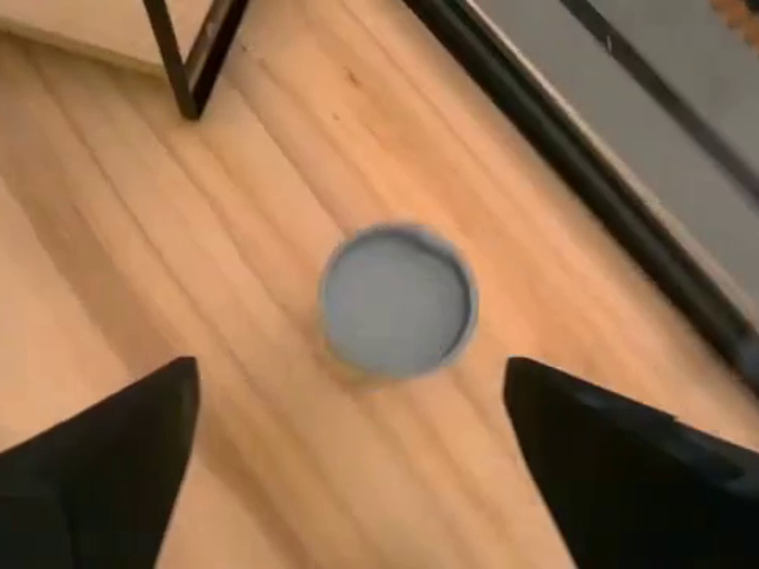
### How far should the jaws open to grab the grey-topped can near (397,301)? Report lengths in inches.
Approximately 2.6 inches.

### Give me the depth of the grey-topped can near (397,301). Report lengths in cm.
Estimated at 21.1 centimeters.

